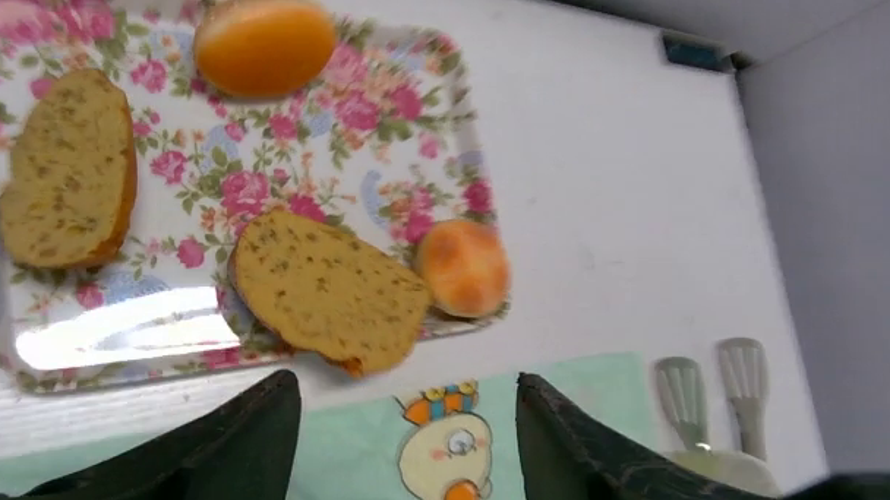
> You're trying to reach the floral tray at (371, 154). Move left or right?
Left
> Question for the scene: gripper goes 200 mm ahead in its facing direction — is the bread at (65, 205) still beyond it?
No
> I need the approach-axis distance from the fingertips to the floral tray at (371, 154).
About 242 mm
> Sideways adjustment for the bread at (65, 205)?
Left by 158 mm
> Left or right: where is the small round bun at (461, 263) relative to the jaws?
Right
